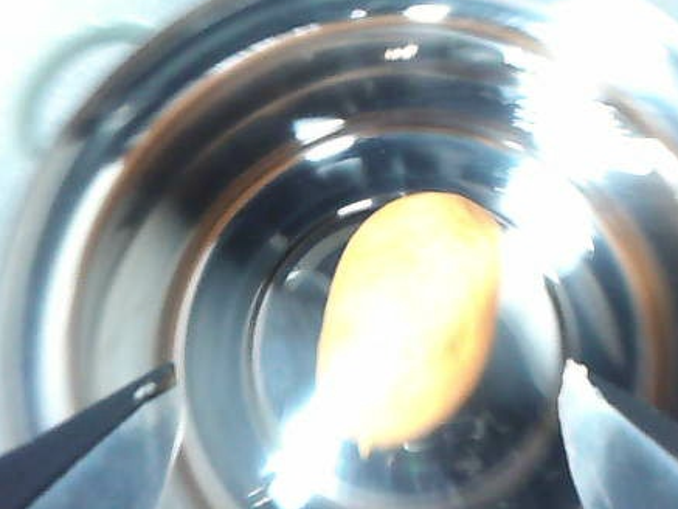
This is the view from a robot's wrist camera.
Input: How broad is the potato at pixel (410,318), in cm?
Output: Approx. 5.8 cm.
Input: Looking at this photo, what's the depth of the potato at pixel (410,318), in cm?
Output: Approx. 22.3 cm.
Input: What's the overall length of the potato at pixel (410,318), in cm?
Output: Approx. 8.9 cm.
